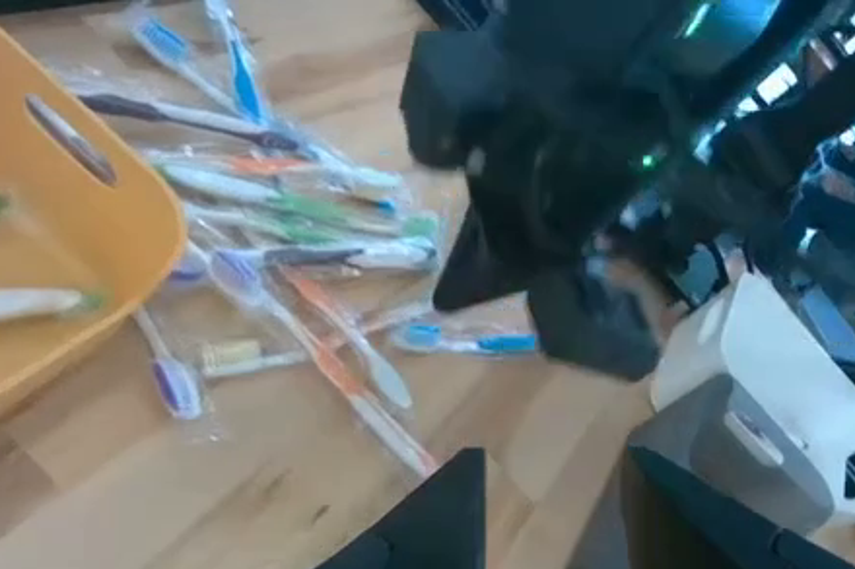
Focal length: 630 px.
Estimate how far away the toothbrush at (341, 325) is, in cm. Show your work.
True span ~ 9.9 cm
Endpoints: (301, 276), (410, 407)
Span in pixels = sqrt((410 - 301)**2 + (407 - 276)**2) = 170 px
Depth = focal length * true span / span in pixels = 630 * 9.9 / 170 = 36.7 cm
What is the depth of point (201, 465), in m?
0.292
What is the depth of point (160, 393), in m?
0.295
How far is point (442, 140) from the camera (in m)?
0.211
